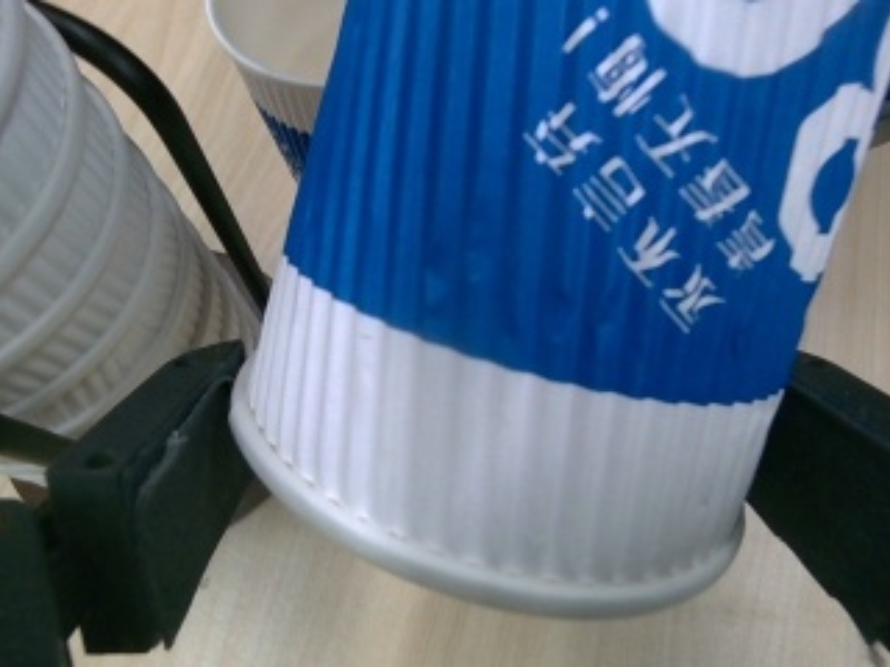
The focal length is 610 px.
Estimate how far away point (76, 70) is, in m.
0.099
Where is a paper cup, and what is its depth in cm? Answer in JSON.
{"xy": [585, 159], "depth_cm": 5.3}
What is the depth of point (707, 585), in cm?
7.0
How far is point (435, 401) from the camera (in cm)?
6.0
